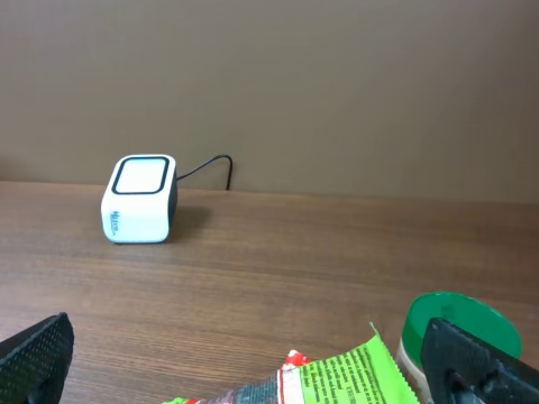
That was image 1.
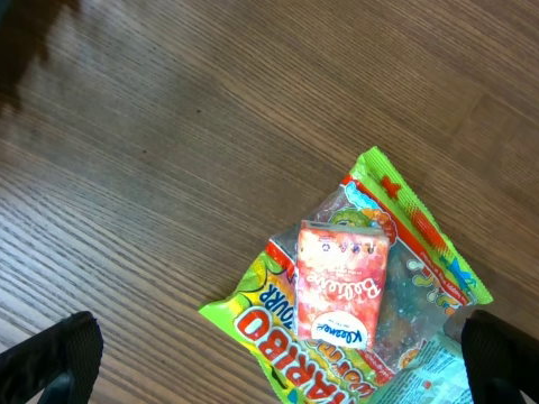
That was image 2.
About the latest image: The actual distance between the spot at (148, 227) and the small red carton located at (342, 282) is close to 13.9 centimetres.
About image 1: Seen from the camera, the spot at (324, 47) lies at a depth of 53.4 centimetres.
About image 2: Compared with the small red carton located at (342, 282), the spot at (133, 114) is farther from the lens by 3.5 centimetres.
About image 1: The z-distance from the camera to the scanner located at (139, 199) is 47.3 centimetres.
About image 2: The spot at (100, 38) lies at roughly 24.0 centimetres from the camera.
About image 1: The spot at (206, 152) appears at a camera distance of 62.9 centimetres.
